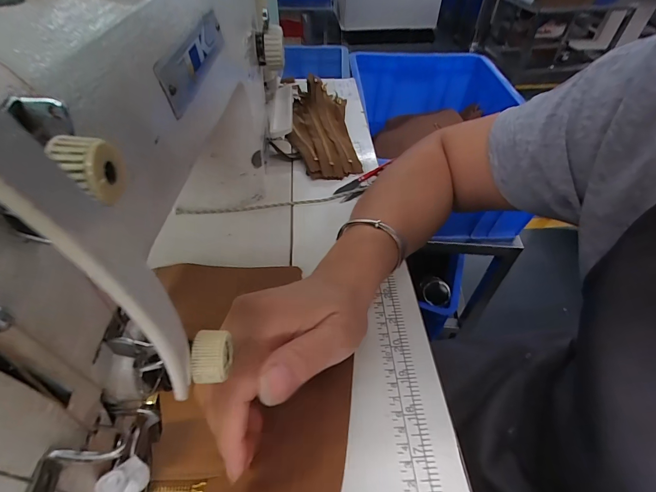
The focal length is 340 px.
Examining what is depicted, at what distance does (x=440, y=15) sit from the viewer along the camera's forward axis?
7.634 feet

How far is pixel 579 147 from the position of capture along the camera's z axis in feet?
0.819

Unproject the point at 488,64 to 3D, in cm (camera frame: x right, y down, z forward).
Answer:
(40.3, -45.6, 85.6)

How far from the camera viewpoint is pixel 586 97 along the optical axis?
0.804 feet

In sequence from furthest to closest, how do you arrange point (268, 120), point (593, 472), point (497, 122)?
point (268, 120) > point (497, 122) > point (593, 472)

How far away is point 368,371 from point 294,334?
0.100m

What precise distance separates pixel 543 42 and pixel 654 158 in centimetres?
234.2

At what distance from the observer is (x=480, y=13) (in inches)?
84.56

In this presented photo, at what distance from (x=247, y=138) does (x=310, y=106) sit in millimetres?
194

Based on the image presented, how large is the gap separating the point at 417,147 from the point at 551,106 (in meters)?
0.116

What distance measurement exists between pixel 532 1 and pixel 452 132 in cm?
211.9

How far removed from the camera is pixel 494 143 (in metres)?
0.304

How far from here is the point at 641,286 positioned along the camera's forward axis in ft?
0.693

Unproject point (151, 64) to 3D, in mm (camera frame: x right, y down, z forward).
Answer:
(-73, -75, 140)

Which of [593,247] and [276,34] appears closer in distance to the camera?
[593,247]

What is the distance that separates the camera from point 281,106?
1.434ft

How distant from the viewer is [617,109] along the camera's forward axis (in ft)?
0.745

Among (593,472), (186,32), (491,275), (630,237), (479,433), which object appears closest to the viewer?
(186,32)

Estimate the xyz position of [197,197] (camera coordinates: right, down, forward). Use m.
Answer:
(-0.138, -0.051, 0.357)

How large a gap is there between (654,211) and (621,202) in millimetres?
32

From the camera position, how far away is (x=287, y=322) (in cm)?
18.6

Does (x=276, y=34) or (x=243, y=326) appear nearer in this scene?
(x=243, y=326)

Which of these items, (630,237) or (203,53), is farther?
(630,237)
